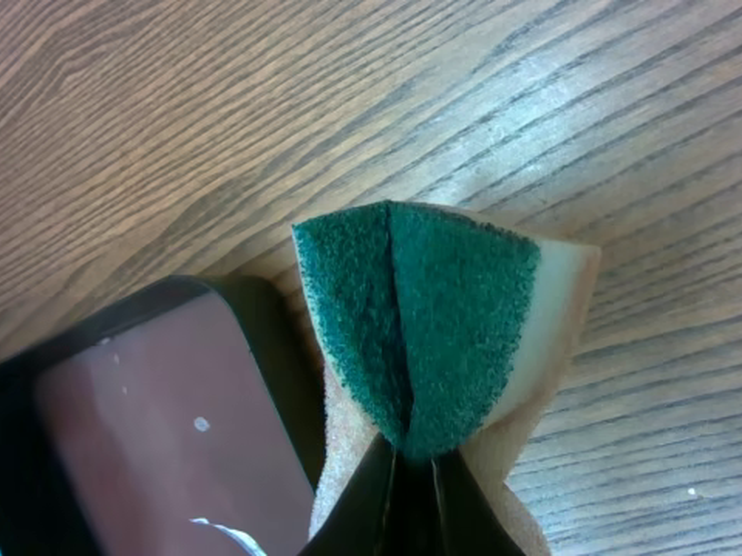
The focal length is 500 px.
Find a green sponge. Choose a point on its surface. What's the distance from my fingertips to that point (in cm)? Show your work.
Where the fingertips would meet: at (410, 460), depth ~ 9.5 cm
Green sponge: at (418, 275), depth ~ 8.6 cm
Ahead = object depth - fingertip depth = 8.6 - 9.5 = -0.9 cm
Right of the fingertips ~ 0.1 cm
Down from the fingertips ~ -3.5 cm
Total distance = sqrt(ahead**2 + right**2 + down**2) = sqrt((-0.9)**2 + 0.1**2 + (-3.5)**2) = 3.6 cm
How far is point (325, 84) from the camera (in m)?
0.202
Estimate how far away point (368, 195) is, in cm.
20.4
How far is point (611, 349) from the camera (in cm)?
18.7
